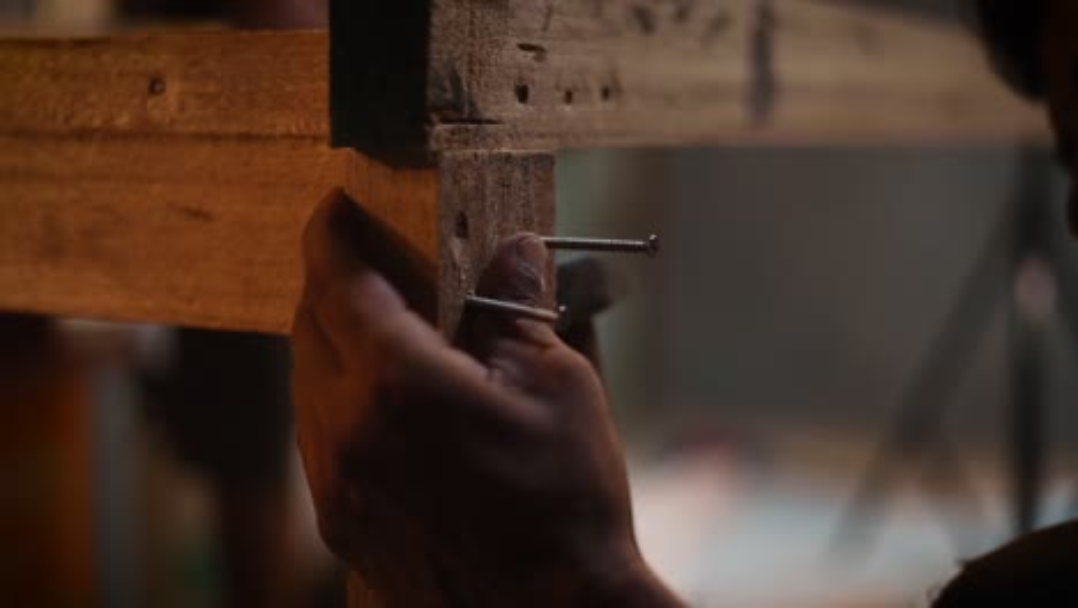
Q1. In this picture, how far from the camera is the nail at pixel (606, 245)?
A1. 73.6 centimetres

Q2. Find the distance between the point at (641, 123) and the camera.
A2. 91.2 centimetres

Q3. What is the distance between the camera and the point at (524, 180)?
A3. 75.3 centimetres

